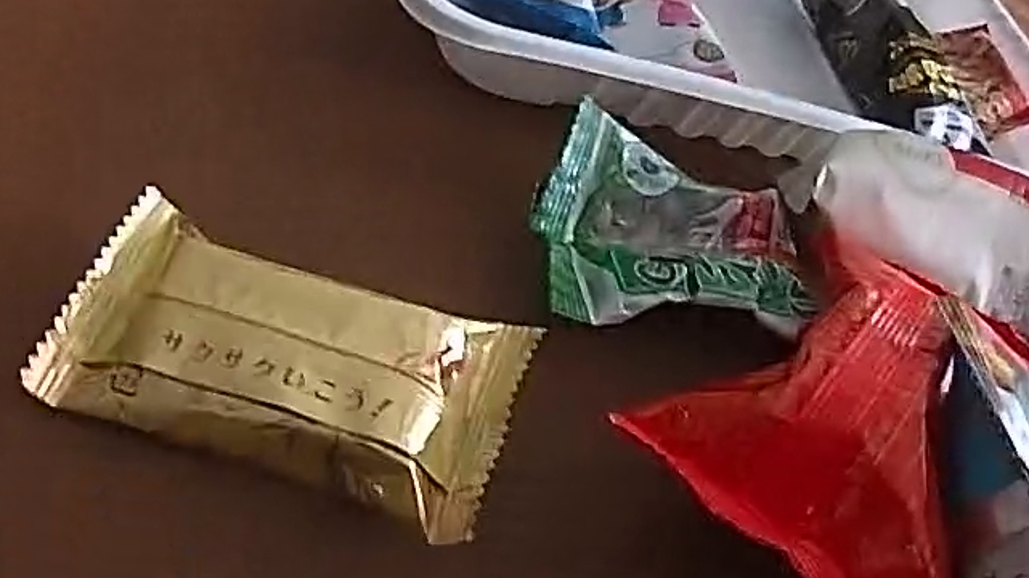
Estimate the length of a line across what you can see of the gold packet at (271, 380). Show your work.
Actual span ≈ 4.0 cm
Edge pixels: (243, 462), (309, 272)
Apparent span = √((309 - 243)² + (462 - 272)²) = 201 px
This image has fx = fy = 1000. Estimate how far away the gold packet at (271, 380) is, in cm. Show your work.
Depth = focal length · actual span / apparent span = 1000 · 4.0 / 201 = 19.9 cm
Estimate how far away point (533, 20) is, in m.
0.287
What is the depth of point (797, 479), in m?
0.189
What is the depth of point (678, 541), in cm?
21.8
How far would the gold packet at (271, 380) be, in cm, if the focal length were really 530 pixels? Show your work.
Depth = focal length · actual span / apparent span = 530 · 4.0 / 201 = 10.5 cm
